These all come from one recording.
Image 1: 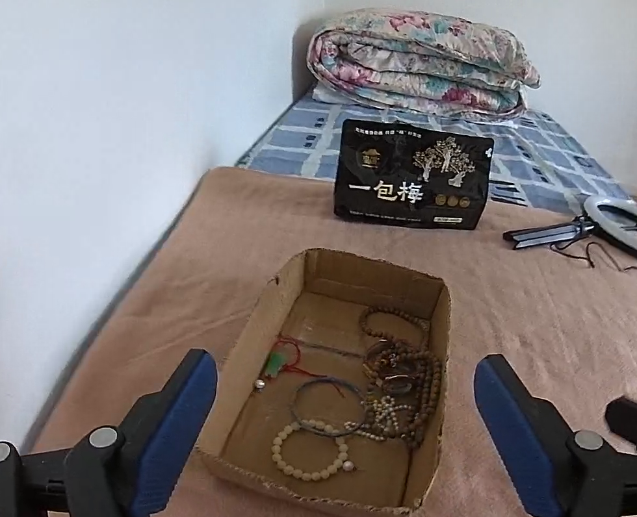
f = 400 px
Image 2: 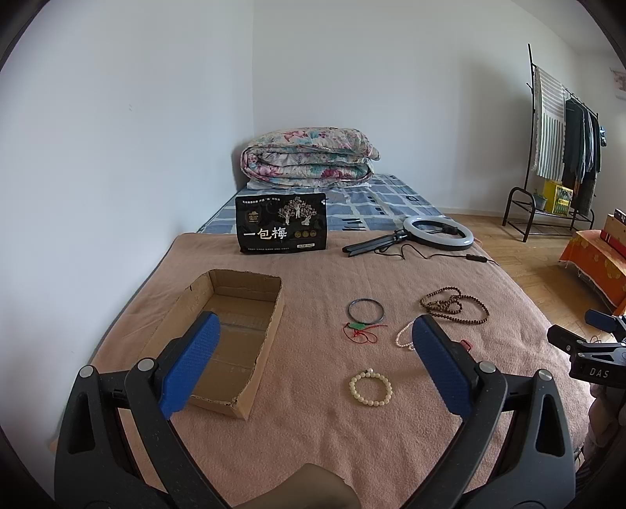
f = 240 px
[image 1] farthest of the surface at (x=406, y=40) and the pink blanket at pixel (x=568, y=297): surface at (x=406, y=40)
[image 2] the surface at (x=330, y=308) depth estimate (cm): 44.1
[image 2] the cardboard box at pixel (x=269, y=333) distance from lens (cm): 32.9
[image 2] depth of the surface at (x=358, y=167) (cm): 123.4
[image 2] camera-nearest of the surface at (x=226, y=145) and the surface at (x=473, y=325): surface at (x=473, y=325)
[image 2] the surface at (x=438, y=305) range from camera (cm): 41.8
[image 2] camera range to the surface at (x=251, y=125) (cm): 145.9
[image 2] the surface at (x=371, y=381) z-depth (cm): 29.8
